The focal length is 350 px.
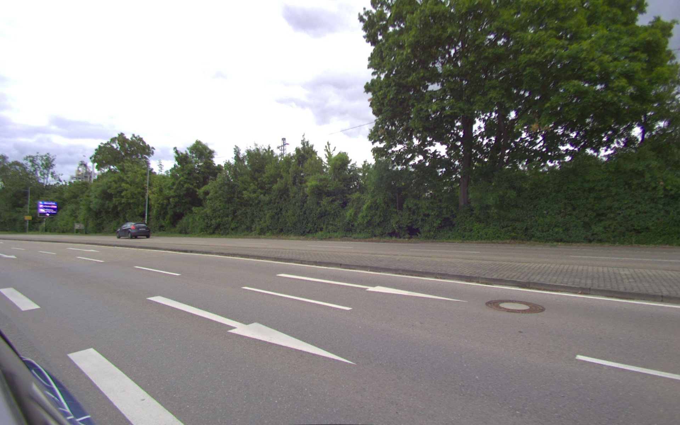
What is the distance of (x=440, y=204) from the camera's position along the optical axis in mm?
20010

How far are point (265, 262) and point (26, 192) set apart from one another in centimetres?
7874

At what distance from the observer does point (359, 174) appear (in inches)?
992

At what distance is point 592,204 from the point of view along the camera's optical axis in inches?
618

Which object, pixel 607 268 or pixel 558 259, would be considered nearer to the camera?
pixel 607 268

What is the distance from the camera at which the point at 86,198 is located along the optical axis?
4630 cm

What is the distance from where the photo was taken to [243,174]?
3188cm

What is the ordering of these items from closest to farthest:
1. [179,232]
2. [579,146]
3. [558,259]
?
[558,259] → [579,146] → [179,232]

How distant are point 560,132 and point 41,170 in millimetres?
84874

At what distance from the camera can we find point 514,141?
19732mm

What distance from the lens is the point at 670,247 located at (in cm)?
1373

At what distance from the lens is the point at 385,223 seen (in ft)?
72.7

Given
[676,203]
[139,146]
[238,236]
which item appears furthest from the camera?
[139,146]

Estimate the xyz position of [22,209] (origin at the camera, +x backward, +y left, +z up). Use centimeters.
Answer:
(-6671, 5885, 24)

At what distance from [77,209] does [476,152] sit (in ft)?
185

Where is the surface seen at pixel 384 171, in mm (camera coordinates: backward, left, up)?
(-20762, -2902, 2245)

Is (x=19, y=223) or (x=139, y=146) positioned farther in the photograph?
(x=19, y=223)

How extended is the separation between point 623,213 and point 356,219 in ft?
44.4

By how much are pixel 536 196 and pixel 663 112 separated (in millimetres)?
5647

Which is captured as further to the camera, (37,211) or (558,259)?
(37,211)

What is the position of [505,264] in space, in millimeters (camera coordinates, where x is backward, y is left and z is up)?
(-9340, -4523, -1355)

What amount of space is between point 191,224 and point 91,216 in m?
22.4

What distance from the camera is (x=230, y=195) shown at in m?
31.0
